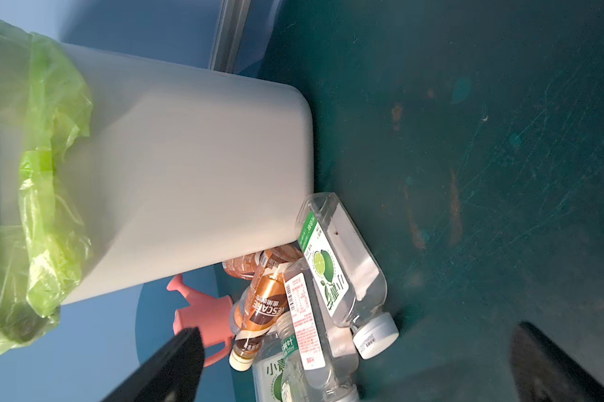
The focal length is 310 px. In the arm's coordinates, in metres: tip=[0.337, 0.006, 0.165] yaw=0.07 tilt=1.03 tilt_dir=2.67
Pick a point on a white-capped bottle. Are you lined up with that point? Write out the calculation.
White-capped bottle: pixel (346, 273)
Where the gripper would land if it went straight down: (559, 253)
Offset right in the picture ≈ -0.164 m
Offset up in the picture ≈ -0.048 m
Picture right, in the arm's axes = (cos(yaw), sin(yaw)) = (cos(0.07), sin(0.07)) = (0.998, 0.070)
Picture up, in the arm's axes = (-sin(yaw), cos(yaw)) = (-0.070, 0.998)
Move = offset right × picture right + offset up × picture up = -0.164 × (0.998, 0.070) + (-0.048) × (-0.070, 0.998) = (-0.160, -0.059) m
Goal = tip + move = (0.337, 0.006) + (-0.160, -0.059) = (0.177, -0.053) m
Distance to move = √((-0.160)² + (-0.059)²) = 0.171 m
Lined up (within 0.02 m)? 0.171 ≥ 0.02, so no
